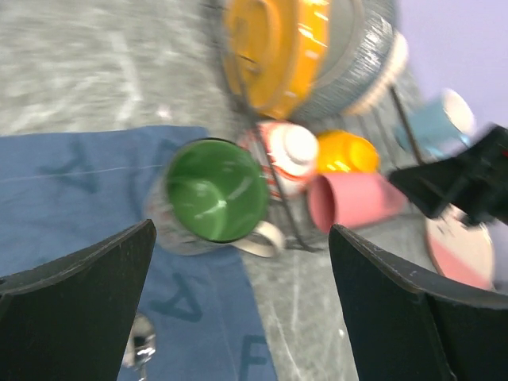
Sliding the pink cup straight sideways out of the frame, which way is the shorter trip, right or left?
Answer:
Right
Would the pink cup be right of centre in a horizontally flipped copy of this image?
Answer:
No
